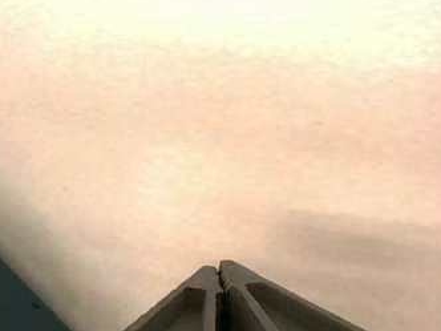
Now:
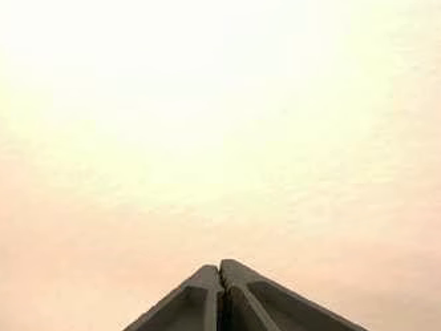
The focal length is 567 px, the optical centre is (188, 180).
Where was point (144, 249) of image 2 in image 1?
[165, 182]
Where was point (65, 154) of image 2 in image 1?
[58, 59]
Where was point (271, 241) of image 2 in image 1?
[334, 168]
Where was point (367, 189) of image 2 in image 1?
out of view
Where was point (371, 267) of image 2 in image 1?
out of view
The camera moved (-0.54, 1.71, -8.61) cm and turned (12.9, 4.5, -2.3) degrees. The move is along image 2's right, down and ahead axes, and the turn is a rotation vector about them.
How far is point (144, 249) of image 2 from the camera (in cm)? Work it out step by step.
In image 1: (165, 182)
Lens distortion: small
With the camera's turn undone = (165, 182) rotated by (-12.9, -4.5, 2.3) degrees = (116, 311)
Parallax in y = 311 − 249 = 62 px
Pixels from centre = 311 − 180 = 131 px
Depth = (focal length × move down − pixels from centre × move ahead) / parallax = (567 × 1.71 − 131 × (-8.61)) / 62 = (969.57 − (-1127.91)) / 62 = 2097.48 / 62 = 33.8 cm
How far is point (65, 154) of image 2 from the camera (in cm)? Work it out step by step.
In image 1: (58, 59)
Lens distortion: small
With the camera's turn undone = (58, 59) rotated by (-12.9, -4.5, 2.3) degrees = (16, 181)
Parallax in x = 16 − 65 = -49 px
Pixels from centre = 16 − 188 = -172 px
Depth = (focal length × move right − pixels from centre × move ahead) / parallax = (567 × (-0.54) − (-172) × (-8.61)) / (-49) = (-306.18 − 1480.92) / (-49) = -1787.1 / (-49) = 36.5 cm
